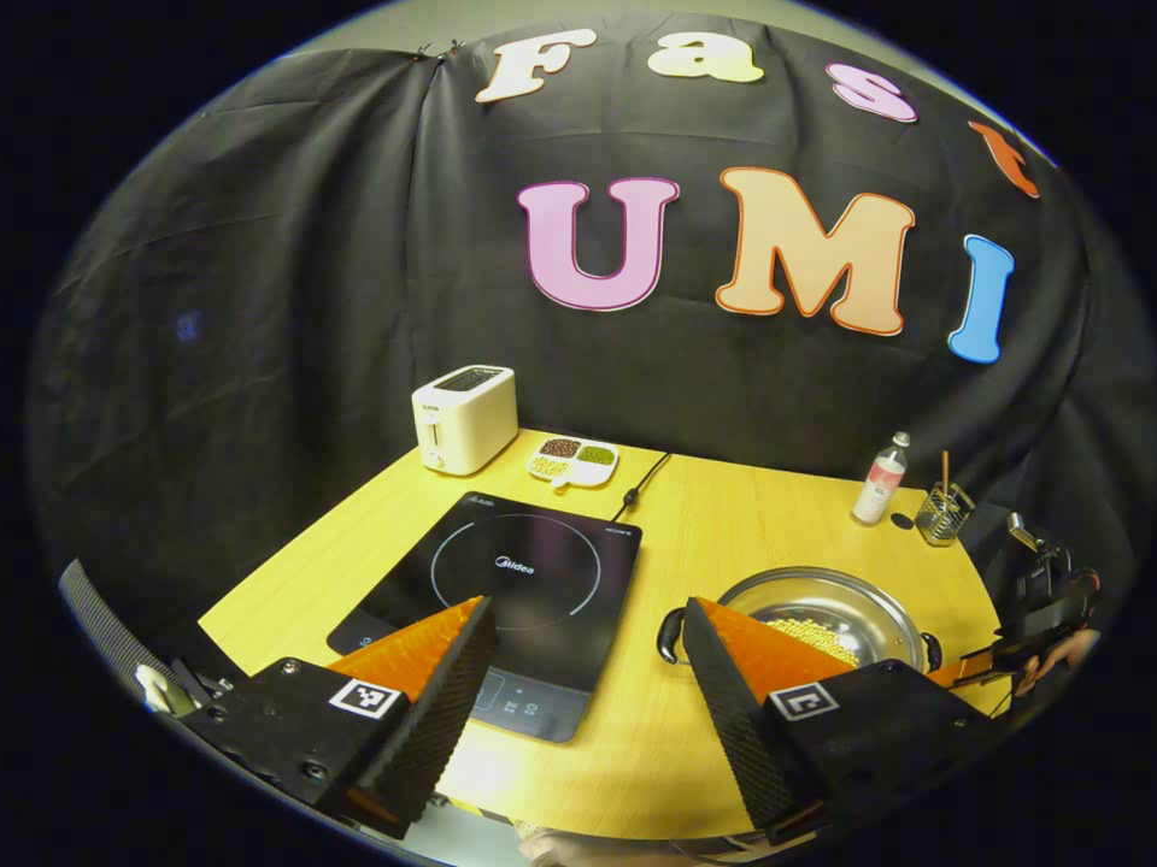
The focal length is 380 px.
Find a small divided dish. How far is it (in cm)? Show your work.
Pixel: (573, 461)
Edge pixels: (527, 461), (617, 461)
Size in pixels = 617 − 527 = 90 px
Real size ≈ 16.4 cm
Depth = focal length × real size / size in pixels = 380 × 16.4 / 90 = 69.2 cm
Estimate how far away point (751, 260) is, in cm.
51.4
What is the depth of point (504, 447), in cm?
75.2
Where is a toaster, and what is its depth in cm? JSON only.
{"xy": [465, 401], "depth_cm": 59.5}
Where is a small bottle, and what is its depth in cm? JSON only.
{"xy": [888, 467], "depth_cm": 48.2}
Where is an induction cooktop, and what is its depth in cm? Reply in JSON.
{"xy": [514, 552], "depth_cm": 42.8}
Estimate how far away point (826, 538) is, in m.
0.513
